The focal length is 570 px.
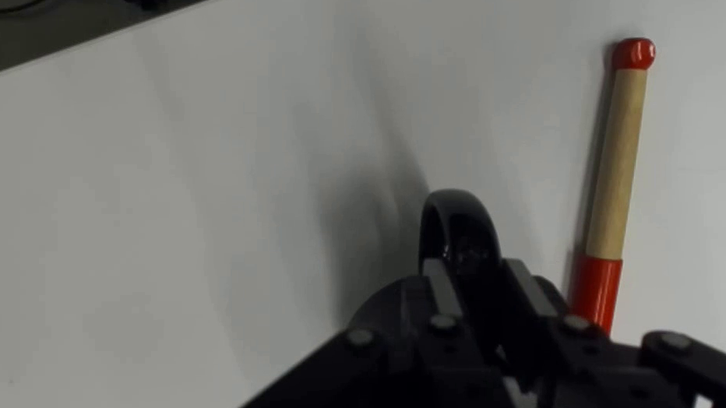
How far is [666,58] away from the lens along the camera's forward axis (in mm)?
247

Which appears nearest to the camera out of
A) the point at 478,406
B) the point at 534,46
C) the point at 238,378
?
the point at 478,406

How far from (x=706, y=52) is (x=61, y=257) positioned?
0.298m

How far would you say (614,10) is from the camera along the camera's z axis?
0.803ft

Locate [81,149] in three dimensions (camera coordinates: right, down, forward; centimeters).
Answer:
(-12.4, -2.4, 25.5)

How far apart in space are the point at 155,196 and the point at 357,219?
91mm

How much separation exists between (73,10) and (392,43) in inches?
40.37

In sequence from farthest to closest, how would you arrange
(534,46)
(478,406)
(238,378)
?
1. (238,378)
2. (534,46)
3. (478,406)

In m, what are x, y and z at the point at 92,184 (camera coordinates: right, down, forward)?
(-0.121, -0.009, 0.257)

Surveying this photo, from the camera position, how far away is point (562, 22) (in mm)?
246

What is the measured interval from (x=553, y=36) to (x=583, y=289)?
10.9cm

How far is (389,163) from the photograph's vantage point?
254 millimetres

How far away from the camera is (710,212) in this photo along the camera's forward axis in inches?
10.01

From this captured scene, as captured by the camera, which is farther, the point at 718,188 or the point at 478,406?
the point at 718,188

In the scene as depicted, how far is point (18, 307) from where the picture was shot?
0.872ft

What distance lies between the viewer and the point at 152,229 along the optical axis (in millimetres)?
260

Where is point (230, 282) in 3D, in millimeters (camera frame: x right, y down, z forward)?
(-61, 36, 263)

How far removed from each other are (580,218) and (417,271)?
0.252 feet

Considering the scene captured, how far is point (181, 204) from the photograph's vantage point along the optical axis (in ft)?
0.848

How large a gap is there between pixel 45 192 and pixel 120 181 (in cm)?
3.4

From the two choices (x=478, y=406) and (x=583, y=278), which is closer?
(x=478, y=406)

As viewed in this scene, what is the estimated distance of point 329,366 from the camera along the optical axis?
111 millimetres
